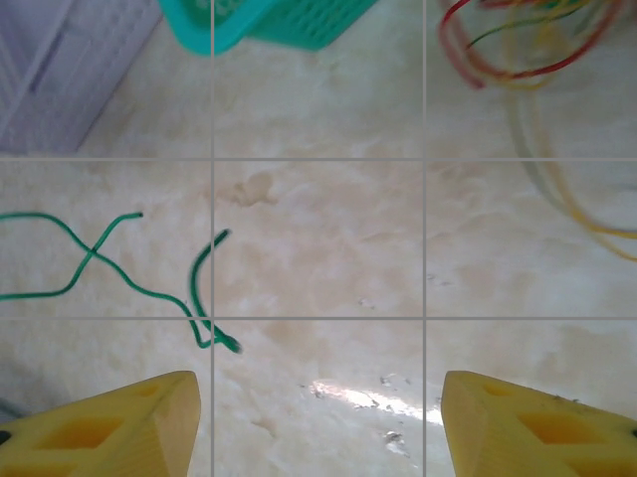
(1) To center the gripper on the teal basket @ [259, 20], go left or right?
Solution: left
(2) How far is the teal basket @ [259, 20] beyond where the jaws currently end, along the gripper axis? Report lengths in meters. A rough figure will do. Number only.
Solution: 0.15
